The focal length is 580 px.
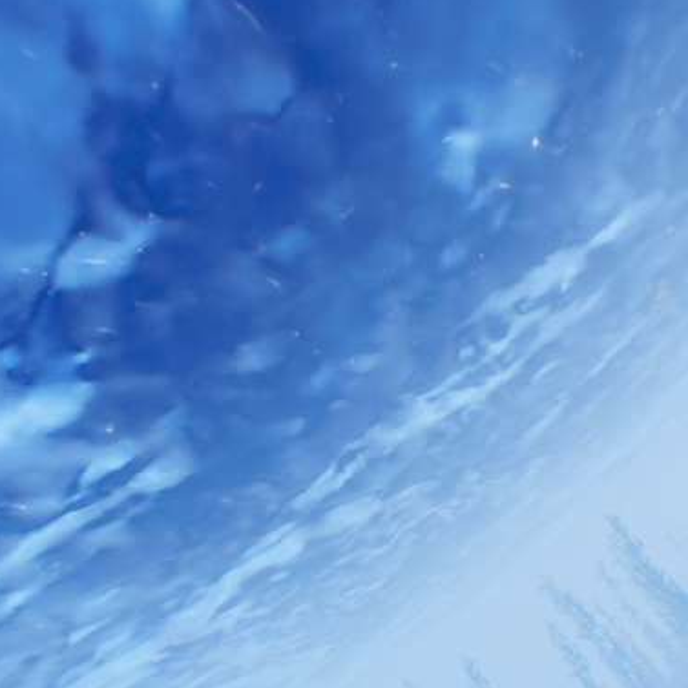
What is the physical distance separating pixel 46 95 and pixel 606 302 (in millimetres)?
16099

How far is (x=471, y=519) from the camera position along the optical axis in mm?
29648

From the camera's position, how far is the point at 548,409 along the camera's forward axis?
2281cm

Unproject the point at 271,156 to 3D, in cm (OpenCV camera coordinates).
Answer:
(-92, -233, 802)

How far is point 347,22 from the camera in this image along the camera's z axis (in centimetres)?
738

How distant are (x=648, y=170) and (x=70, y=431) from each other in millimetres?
13133

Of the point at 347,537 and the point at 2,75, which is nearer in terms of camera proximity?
the point at 2,75

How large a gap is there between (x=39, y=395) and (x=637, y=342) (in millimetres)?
21391

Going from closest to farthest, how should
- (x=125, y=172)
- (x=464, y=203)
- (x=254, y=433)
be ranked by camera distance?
(x=125, y=172), (x=464, y=203), (x=254, y=433)

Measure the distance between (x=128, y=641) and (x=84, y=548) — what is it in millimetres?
6648

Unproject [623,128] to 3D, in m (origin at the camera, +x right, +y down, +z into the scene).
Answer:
(5.48, -4.08, 11.92)

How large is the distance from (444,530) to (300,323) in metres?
20.8

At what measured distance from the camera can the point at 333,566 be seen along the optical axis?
22326mm

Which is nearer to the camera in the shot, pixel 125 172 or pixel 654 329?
pixel 125 172

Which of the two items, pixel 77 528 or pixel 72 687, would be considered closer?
pixel 77 528

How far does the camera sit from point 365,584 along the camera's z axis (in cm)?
2750

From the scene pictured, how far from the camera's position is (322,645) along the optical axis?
106ft

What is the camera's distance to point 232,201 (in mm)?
8172

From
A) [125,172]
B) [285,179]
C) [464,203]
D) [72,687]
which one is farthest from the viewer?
[72,687]

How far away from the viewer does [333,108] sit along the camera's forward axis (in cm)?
805

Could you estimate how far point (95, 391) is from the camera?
360 inches

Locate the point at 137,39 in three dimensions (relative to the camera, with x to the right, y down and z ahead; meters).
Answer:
(-1.99, -2.90, 6.32)

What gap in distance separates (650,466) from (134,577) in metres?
55.7
